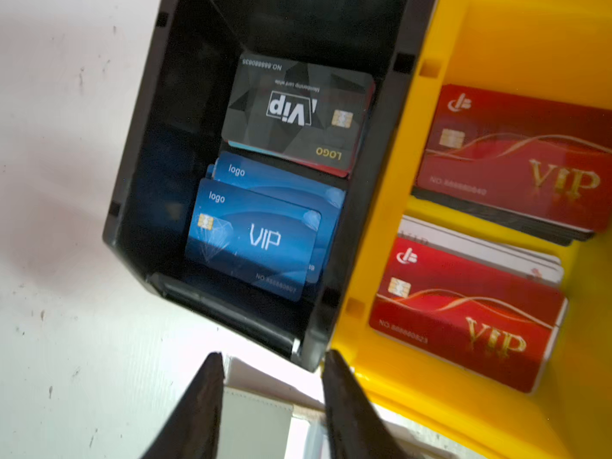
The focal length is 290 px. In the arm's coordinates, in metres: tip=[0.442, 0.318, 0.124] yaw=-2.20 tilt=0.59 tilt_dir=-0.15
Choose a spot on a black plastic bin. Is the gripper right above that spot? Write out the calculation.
Black plastic bin: at (161, 123)
Going straight down, the gripper lands at: (313, 295)
Offset right in the image ≈ -0.069 m
Offset up in the image ≈ 0.091 m
Image right, in the arm's axes = (cos(yaw), sin(yaw)) = (cos(-2.20), sin(-2.20)) = (-0.589, -0.808)
Image up, in the arm's axes = (-sin(yaw), cos(yaw)) = (0.808, -0.589)
Move = offset right × image right + offset up × image up = -0.069 × (-0.589, -0.808) + 0.091 × (0.808, -0.589) = (0.114, 0.002) m
New position = tip + move = (0.442, 0.318) + (0.114, 0.002) = (0.556, 0.320) m
Length of the move = √(0.114² + 0.002²) = 0.114 m
Lined up (within 0.02 m)? 0.114 ≥ 0.02, so no
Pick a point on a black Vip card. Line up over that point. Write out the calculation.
Black Vip card: at (295, 109)
Going straight down, the gripper lands at: (313, 295)
Offset right in the image ≈ -0.008 m
Offset up in the image ≈ 0.108 m
Image right, in the arm's axes = (cos(yaw), sin(yaw)) = (cos(-2.20), sin(-2.20)) = (-0.589, -0.808)
Image up, in the arm's axes = (-sin(yaw), cos(yaw)) = (0.808, -0.589)
Move = offset right × image right + offset up × image up = -0.008 × (-0.589, -0.808) + 0.108 × (0.808, -0.589) = (0.092, -0.057) m
New position = tip + move = (0.442, 0.318) + (0.092, -0.057) = (0.534, 0.261) m
Length of the move = √(0.092² + (-0.057)²) = 0.108 m
Lined up before the move (within 0.02 m)? 0.108 ≥ 0.02, so no
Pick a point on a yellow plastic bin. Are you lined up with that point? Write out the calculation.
Yellow plastic bin: at (502, 33)
Going straight down, the gripper lands at: (313, 295)
Offset right in the image ≈ 0.083 m
Offset up in the image ≈ 0.111 m
Image right, in the arm's axes = (cos(yaw), sin(yaw)) = (cos(-2.20), sin(-2.20)) = (-0.589, -0.808)
Image up, in the arm's axes = (-sin(yaw), cos(yaw)) = (0.808, -0.589)
Move = offset right × image right + offset up × image up = 0.083 × (-0.589, -0.808) + 0.111 × (0.808, -0.589) = (0.041, -0.132) m
New position = tip + move = (0.442, 0.318) + (0.041, -0.132) = (0.483, 0.186) m
Length of the move = √(0.041² + (-0.132)²) = 0.138 m
Lined up (within 0.02 m)? 0.138 ≥ 0.02, so no
